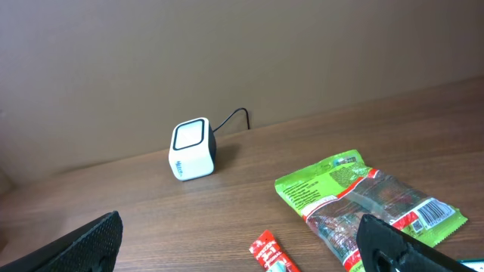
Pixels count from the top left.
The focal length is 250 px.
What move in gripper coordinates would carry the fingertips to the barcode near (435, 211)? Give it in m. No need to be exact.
The gripper should go 0.20m to the right, 0.11m down and 0.13m forward.

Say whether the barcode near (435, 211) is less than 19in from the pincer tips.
yes

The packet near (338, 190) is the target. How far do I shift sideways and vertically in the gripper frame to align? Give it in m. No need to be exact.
The sideways and vertical offset from the gripper's axis to the packet near (338, 190) is 0.13m to the right and 0.13m down.

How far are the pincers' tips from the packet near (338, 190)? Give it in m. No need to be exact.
0.26m from the fingertips.

